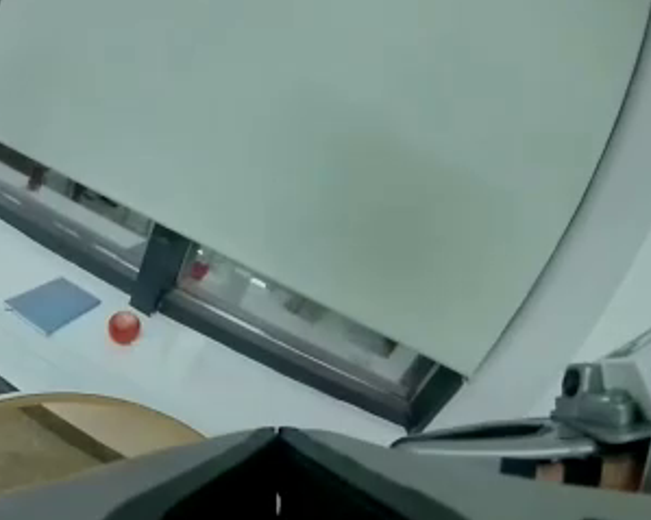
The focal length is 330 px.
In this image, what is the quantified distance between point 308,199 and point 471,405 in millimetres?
708

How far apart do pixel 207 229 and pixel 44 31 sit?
0.735 meters

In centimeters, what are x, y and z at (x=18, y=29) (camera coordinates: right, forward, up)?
(-83.7, 57.8, 67.5)

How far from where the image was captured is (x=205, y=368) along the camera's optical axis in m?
0.798

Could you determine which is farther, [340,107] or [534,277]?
[534,277]

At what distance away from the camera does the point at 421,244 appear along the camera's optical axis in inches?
29.86

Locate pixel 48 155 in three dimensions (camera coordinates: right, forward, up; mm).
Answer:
(-726, 676, 290)

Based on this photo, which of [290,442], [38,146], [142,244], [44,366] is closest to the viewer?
[290,442]

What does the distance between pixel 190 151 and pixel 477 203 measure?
668 mm

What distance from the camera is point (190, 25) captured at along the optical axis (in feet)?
2.024

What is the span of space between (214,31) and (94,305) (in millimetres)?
758

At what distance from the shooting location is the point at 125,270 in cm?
88.7

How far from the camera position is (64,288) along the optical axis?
0.729 metres

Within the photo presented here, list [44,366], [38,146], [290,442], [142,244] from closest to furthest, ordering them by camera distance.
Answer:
[290,442] → [44,366] → [38,146] → [142,244]

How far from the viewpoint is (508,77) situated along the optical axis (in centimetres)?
66.4

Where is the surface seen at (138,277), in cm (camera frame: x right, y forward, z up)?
(-51.5, 81.7, -4.7)

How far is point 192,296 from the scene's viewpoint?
96.6 centimetres

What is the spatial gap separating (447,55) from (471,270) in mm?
495

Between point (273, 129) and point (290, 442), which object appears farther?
point (273, 129)

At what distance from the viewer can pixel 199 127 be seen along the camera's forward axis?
678 mm

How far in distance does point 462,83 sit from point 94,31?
34.91 inches

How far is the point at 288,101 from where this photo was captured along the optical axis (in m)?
0.670

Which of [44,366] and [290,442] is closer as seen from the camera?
[290,442]
